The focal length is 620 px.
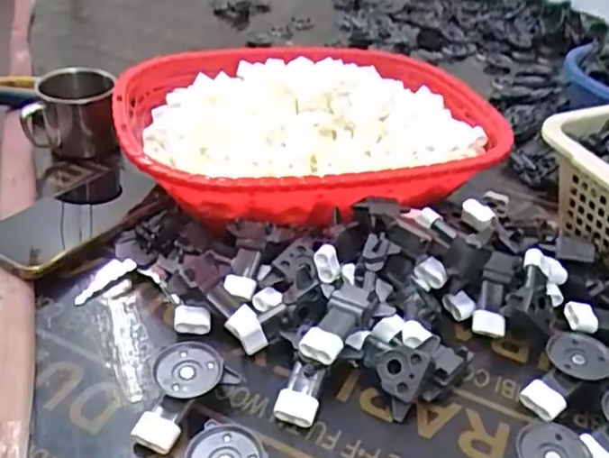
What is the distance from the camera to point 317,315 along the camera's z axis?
43.7 cm

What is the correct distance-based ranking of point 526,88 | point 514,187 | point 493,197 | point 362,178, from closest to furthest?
point 362,178 → point 493,197 → point 514,187 → point 526,88

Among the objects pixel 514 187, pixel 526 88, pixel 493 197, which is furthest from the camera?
pixel 526 88

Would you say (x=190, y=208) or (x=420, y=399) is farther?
(x=190, y=208)

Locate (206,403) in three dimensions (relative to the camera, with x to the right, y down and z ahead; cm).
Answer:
(-6.3, 11.2, 39.9)

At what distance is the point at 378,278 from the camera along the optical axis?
47.4 centimetres

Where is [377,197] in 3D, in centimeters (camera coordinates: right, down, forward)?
(5.9, -2.5, 51.1)

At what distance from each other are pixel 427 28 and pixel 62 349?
790mm

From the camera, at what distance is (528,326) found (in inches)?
18.67

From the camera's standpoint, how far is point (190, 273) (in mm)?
436

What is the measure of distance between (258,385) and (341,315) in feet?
0.247

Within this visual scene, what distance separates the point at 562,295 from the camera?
498 mm

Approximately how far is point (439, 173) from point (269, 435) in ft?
0.813

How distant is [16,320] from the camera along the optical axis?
0.434 metres

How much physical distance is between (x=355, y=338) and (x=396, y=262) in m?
0.074

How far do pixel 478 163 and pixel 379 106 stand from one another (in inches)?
5.16

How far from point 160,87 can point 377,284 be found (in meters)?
0.316

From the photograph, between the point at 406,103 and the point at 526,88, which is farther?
the point at 526,88

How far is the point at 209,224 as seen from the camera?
520 mm

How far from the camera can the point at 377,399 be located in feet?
1.380

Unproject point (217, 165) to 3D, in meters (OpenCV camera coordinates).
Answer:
(-0.079, -0.057, 0.564)

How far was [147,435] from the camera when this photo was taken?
37.2 cm
